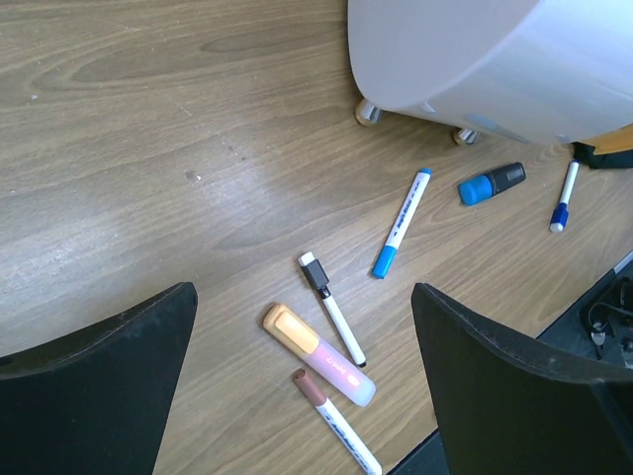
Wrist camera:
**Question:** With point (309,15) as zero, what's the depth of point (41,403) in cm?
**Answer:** -28.4

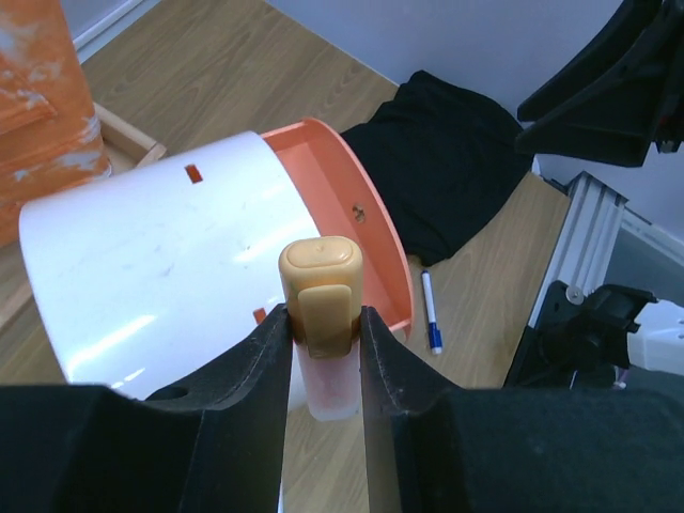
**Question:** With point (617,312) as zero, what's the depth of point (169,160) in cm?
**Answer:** -15.5

